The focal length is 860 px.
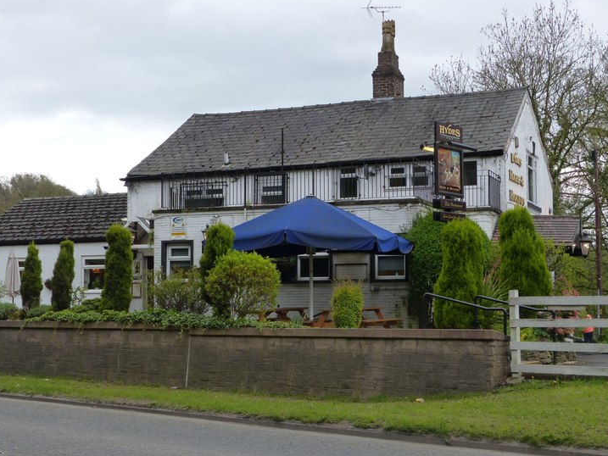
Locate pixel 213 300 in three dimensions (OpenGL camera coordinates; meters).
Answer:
(-1.78, -1.42, -16.83)

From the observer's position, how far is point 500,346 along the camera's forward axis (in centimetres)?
1426

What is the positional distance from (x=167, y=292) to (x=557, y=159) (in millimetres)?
25046

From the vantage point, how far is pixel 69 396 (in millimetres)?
15683

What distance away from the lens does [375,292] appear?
76.2 ft

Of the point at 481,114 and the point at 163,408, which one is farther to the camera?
the point at 481,114

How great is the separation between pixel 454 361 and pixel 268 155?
1479cm

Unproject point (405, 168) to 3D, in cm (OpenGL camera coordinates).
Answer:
(301, 177, -2549)

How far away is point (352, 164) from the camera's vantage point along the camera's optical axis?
25.8 meters

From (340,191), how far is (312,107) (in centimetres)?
571

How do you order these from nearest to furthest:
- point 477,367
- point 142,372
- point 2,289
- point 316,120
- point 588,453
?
point 588,453 → point 477,367 → point 142,372 → point 2,289 → point 316,120

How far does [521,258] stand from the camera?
1779cm

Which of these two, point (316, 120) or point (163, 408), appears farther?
point (316, 120)

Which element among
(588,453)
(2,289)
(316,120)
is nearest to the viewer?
(588,453)

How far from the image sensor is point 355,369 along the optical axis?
1491 centimetres

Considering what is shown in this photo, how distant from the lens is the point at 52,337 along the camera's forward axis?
1878cm

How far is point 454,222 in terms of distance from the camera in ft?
53.0

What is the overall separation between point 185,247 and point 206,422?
12605 mm

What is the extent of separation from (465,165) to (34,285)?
12528mm

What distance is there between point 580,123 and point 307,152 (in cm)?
1619

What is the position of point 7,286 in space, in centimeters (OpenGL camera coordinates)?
(-807, -158, -2322)

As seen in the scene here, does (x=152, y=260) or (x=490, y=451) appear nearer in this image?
(x=490, y=451)

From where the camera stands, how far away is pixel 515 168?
27.1 metres
